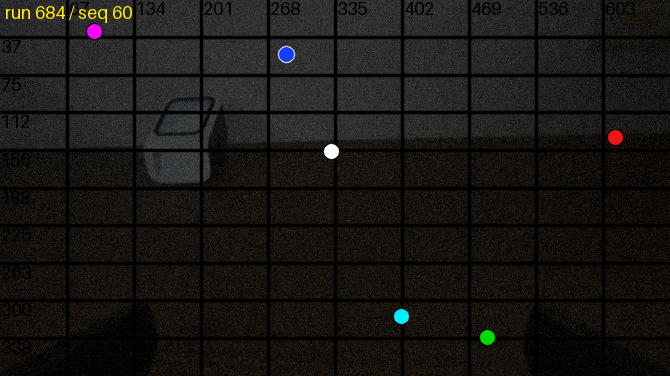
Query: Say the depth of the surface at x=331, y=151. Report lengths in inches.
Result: around 23.5in
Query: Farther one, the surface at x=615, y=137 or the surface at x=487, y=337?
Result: the surface at x=615, y=137
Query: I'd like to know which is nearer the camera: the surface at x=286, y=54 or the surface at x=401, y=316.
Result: the surface at x=401, y=316
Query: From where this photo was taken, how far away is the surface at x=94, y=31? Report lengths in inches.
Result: around 22.3in
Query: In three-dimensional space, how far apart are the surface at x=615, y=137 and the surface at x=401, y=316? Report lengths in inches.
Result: around 20.5in
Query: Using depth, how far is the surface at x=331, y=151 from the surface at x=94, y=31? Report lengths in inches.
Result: around 15.8in
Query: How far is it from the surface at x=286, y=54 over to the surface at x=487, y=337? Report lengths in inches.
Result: around 18.3in
